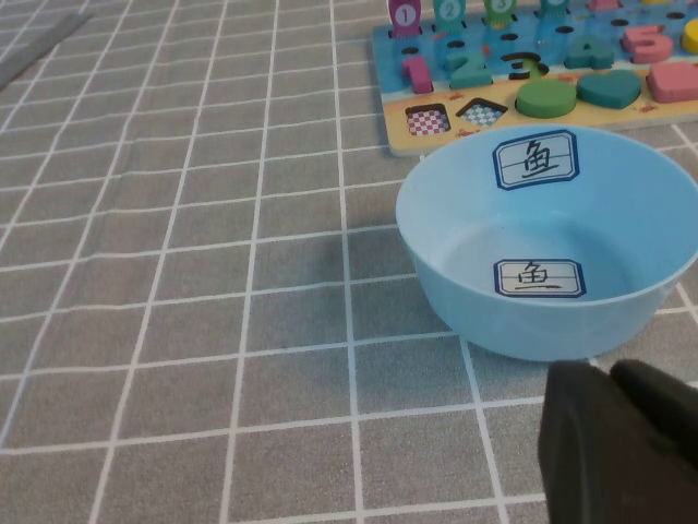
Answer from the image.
depth margin the surface at column 146, row 197 over the surface at column 356, row 508: 166 mm.
measured depth of the surface at column 336, row 185: 393 mm.
the surface at column 574, row 438 distance from viewpoint: 98 mm.
camera range to the surface at column 572, row 145: 321 mm.
the surface at column 572, row 145 to the surface at column 356, row 508 dist: 196 mm.
nearest pick (the surface at column 292, row 507, the surface at column 436, row 72): The surface at column 292, row 507.
